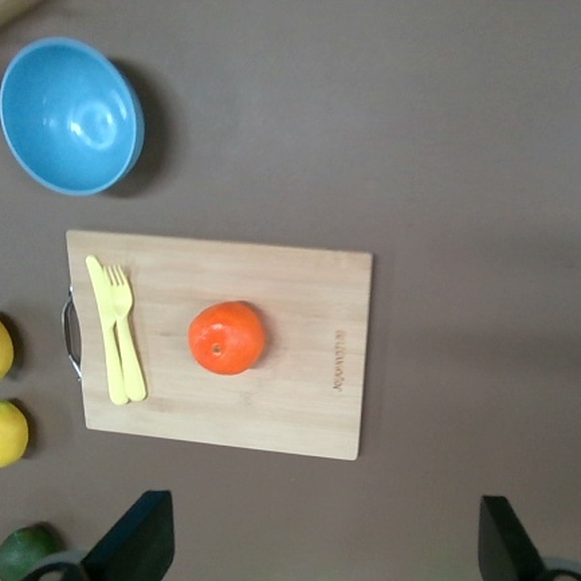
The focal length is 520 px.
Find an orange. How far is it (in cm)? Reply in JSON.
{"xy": [226, 334], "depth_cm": 51.3}
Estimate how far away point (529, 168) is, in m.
0.51
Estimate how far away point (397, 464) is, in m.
0.61
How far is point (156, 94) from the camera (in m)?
0.52
